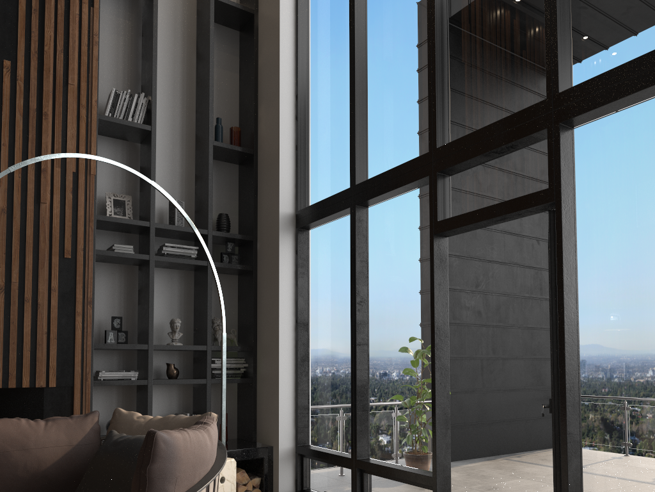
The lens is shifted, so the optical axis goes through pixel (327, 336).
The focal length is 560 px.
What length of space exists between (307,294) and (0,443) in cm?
270

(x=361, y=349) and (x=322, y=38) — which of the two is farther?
(x=322, y=38)

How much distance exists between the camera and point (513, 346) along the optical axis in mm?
7454

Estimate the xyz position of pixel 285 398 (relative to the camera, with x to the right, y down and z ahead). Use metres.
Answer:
(-0.36, 0.52, 4.83)

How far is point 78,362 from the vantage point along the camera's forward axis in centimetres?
416

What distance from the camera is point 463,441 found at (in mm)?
6852

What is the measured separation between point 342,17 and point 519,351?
4.74 meters

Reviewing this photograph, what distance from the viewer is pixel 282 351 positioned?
4.84 m

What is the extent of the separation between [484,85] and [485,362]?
14.3 ft

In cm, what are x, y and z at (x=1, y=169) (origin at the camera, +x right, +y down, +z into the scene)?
(-230, -118, 395)

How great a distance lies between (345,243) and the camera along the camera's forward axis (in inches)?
177

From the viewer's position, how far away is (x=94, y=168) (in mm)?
4281

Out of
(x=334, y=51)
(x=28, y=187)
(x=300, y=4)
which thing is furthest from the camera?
(x=300, y=4)

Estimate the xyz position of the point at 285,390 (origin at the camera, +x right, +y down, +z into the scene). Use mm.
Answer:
(-362, 459, 4836)

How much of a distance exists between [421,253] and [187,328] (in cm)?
243

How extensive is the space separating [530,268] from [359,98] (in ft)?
14.3

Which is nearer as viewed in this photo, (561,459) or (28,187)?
(561,459)

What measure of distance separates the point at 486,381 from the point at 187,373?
3.87 m

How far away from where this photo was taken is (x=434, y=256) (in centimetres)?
352

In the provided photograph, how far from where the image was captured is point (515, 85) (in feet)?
10.4

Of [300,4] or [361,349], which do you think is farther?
[300,4]

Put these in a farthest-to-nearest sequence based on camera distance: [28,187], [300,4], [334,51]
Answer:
[300,4] → [334,51] → [28,187]

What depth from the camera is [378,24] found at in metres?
4.22
